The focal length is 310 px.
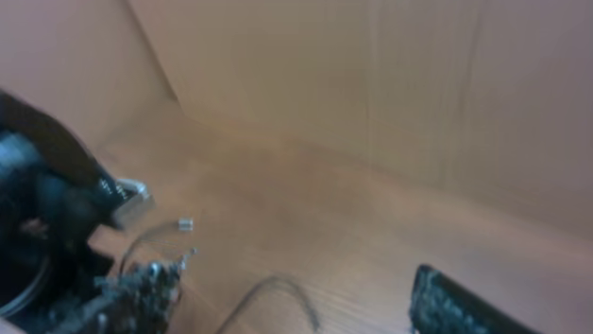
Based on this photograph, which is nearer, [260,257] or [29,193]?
[29,193]

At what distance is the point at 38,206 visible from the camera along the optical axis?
0.173m

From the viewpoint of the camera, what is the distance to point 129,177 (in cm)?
81.7

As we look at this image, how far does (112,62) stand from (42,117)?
0.831 metres

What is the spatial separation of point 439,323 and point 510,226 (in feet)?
1.763

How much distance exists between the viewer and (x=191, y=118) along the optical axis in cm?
98.3

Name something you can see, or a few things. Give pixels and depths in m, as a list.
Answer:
- brown cardboard wall (375,92): 0.509 m

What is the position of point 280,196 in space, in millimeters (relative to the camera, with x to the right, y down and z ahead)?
(-34, 63, 668)

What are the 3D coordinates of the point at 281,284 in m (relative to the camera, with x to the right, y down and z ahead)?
(-0.025, 0.198, 0.519)

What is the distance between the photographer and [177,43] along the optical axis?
774 millimetres

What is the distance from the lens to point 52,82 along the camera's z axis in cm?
77.9

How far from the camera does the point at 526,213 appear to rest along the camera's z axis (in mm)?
477

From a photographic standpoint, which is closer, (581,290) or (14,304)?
(14,304)

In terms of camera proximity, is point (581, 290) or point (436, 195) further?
point (436, 195)

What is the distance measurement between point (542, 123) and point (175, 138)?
85.9cm

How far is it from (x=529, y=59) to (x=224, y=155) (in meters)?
0.658

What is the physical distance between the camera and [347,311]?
46.9 cm

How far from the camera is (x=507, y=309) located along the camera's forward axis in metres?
0.431
